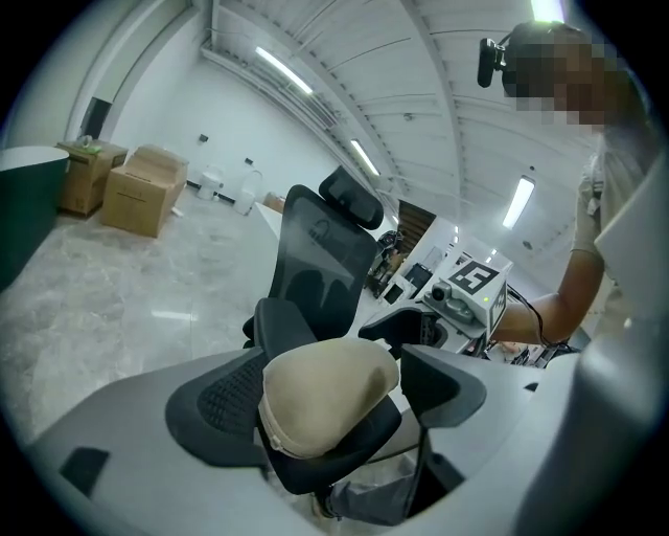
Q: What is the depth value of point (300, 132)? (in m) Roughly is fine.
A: 3.05 m
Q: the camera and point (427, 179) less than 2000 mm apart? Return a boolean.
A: false
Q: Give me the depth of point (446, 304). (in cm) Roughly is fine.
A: 18 cm
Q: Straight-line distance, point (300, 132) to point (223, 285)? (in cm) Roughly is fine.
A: 392 cm
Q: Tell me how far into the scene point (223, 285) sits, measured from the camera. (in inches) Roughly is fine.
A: 46 in
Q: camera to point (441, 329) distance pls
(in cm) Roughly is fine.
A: 17 cm
